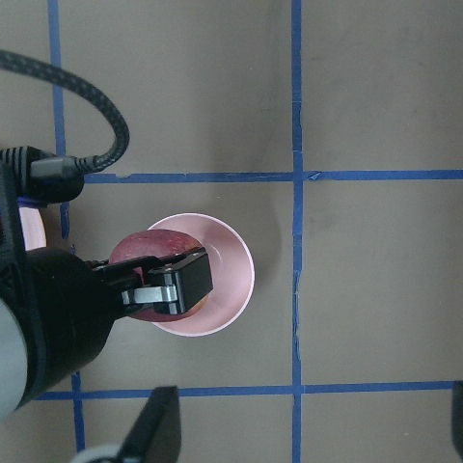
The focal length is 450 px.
(1) How much approach distance remains between the fingertips and the bowl @ (231,280) in cm? No need to be exact. Write numbers in words.
Solution: Thirty-two centimetres.
(2) Is the bowl @ (231,280) positioned to the left or right of the gripper in this frame?
Solution: Left.
